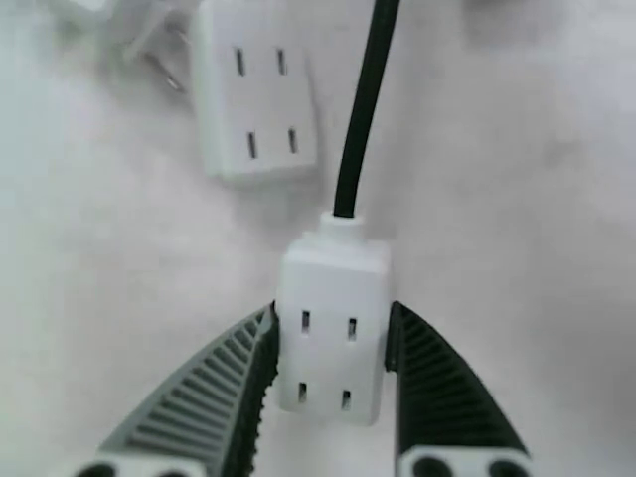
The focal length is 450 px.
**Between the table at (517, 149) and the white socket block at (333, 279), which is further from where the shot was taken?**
The table

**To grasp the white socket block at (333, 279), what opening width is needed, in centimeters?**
2.8 cm

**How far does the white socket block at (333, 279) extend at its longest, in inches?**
2.0 in

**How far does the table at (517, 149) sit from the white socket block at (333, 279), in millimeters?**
72 mm

